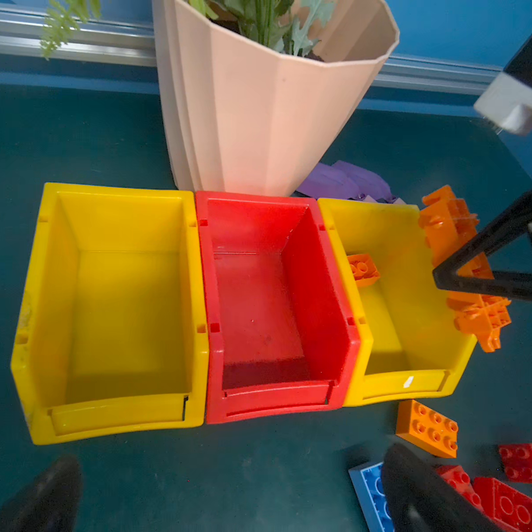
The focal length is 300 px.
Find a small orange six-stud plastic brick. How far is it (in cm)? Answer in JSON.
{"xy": [425, 427], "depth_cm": 27.6}
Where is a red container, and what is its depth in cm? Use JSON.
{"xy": [283, 337], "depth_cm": 30.5}
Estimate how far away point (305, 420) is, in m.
0.278
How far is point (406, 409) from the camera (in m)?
0.289
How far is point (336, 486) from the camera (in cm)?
26.0
